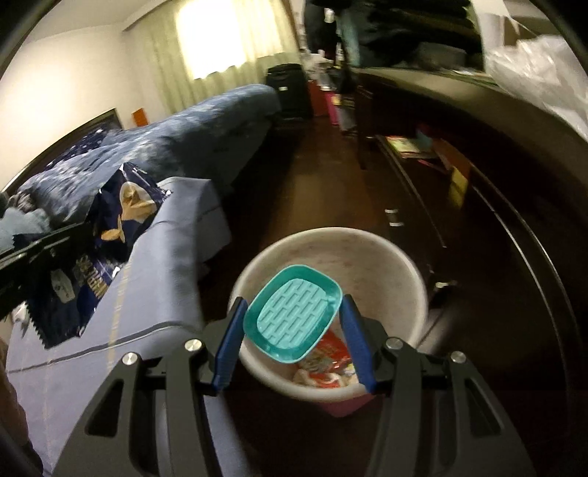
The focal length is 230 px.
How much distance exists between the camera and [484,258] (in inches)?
7.83

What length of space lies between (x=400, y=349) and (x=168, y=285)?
0.19m

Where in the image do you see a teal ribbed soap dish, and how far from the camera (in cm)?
(294, 312), 11.5 cm

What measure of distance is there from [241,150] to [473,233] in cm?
116.7

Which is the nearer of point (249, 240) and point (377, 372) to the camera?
point (377, 372)

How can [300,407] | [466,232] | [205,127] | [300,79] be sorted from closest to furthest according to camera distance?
[466,232] < [300,407] < [205,127] < [300,79]

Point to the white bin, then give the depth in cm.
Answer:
(386, 264), 28.2 cm

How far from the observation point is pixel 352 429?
1.223 ft

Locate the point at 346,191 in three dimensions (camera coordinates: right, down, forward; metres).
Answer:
(0.275, -0.279, 1.156)

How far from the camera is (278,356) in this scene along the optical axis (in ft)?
0.33

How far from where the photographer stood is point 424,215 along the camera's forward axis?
0.40 meters

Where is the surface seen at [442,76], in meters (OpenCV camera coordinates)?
(0.202, -0.229, 0.193)

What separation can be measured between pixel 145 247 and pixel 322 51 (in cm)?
169.7

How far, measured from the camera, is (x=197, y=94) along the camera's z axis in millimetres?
2423

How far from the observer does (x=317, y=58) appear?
2025 mm

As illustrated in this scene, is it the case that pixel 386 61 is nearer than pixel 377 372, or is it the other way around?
pixel 377 372

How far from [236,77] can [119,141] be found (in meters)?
1.65

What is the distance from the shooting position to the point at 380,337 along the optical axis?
0.261ft

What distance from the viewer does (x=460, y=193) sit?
417 mm
